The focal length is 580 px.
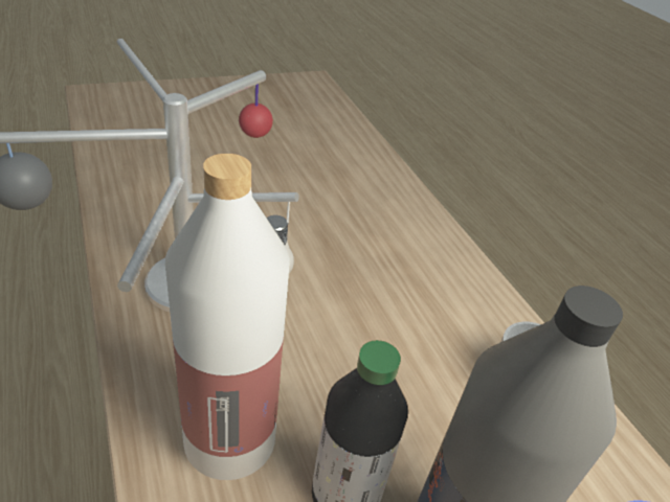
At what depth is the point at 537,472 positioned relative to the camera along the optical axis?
1.085 ft

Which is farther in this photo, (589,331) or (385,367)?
(385,367)

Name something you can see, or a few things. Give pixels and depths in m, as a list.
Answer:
- ball [255,120]: 0.654 m
- bottle [227,323]: 0.398 m

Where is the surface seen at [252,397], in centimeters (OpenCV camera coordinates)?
(-6.6, 11.8, 46.3)

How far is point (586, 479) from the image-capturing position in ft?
1.885

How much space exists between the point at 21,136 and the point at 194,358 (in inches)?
11.16

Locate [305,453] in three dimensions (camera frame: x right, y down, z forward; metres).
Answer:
(-0.029, 0.197, 0.562)

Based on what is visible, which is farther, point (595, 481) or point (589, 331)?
point (595, 481)

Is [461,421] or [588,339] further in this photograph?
[461,421]

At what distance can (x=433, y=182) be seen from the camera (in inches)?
103.31

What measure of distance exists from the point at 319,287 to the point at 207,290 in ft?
1.202

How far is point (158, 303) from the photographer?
0.676 metres

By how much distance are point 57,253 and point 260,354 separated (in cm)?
181.1

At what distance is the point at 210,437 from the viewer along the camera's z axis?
1.605 feet

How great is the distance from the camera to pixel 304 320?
0.695m

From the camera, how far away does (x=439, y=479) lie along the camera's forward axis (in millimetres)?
408

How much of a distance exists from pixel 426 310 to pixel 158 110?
0.630 meters

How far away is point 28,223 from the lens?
210.5cm
